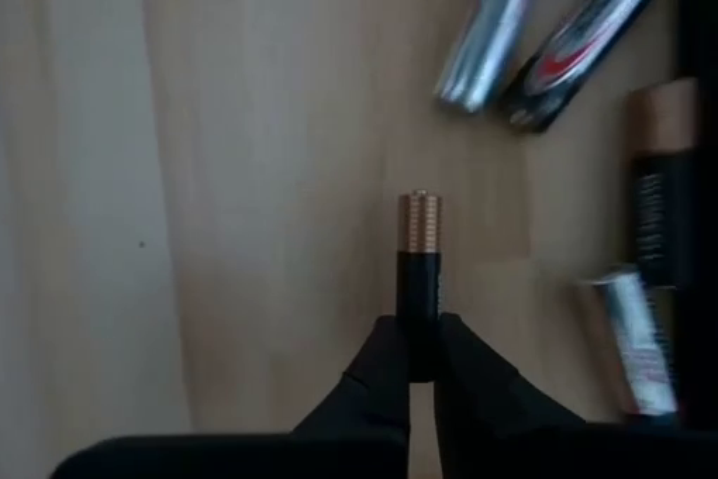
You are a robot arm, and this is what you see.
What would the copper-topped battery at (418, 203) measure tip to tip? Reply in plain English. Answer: Probably 14 mm.
